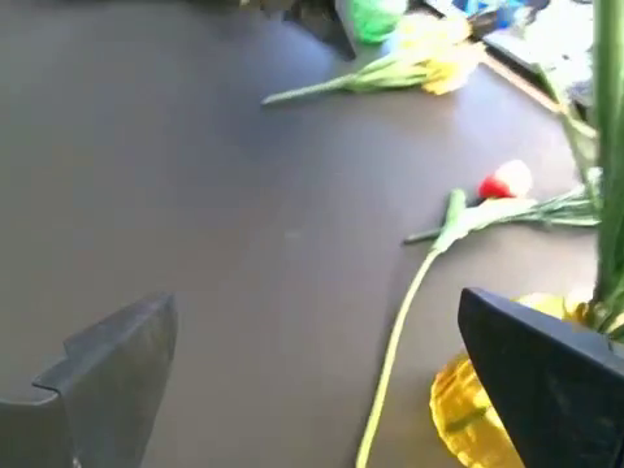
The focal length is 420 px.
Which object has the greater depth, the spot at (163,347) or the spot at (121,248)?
the spot at (121,248)
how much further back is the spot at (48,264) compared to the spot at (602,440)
16.2 centimetres
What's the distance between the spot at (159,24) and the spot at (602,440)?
54.4 centimetres
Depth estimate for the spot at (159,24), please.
47.9 centimetres
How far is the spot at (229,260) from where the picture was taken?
26.1 centimetres
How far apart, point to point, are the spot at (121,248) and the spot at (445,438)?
20.6 centimetres
